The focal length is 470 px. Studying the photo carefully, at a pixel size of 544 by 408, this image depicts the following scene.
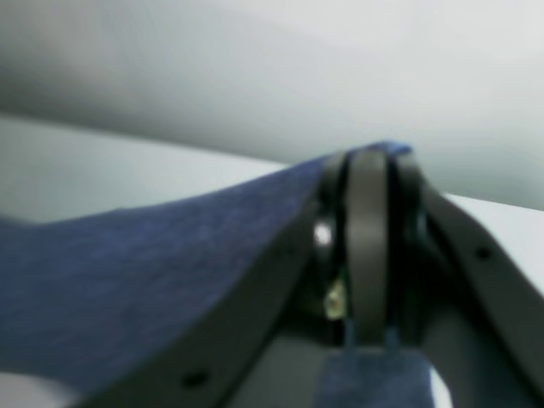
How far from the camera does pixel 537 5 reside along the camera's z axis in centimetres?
46.2

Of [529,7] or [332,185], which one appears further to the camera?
[529,7]

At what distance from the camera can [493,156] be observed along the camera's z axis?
0.596 m

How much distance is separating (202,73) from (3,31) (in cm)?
28.2

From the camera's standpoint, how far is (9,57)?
773 mm

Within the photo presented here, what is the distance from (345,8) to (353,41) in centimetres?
4.0

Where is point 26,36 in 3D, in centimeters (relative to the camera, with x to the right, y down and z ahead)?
(-32.3, -22.8, 73.6)

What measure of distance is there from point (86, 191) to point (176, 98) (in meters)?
0.173

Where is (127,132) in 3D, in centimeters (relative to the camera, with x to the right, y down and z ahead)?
(-21.1, -10.9, 79.6)

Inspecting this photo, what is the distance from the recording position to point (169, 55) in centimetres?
67.4

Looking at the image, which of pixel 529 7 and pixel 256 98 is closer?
pixel 529 7

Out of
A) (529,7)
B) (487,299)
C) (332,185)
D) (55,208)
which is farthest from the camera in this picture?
(55,208)

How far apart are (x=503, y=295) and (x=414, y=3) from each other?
0.523 metres

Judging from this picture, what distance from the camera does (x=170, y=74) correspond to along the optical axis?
695 mm

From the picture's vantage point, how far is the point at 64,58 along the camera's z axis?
2.430 feet

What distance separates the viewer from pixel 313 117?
65.6 centimetres

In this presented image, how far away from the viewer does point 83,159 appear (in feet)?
2.343

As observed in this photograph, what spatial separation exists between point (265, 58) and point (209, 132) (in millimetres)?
162

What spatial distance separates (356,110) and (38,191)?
41.7 cm

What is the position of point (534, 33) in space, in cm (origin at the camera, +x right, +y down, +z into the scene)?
(29.1, -19.3, 48.0)

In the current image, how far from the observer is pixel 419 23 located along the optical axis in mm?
523

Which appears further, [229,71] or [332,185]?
[229,71]

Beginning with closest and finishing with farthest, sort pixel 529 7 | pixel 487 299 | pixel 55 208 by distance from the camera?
pixel 487 299
pixel 529 7
pixel 55 208
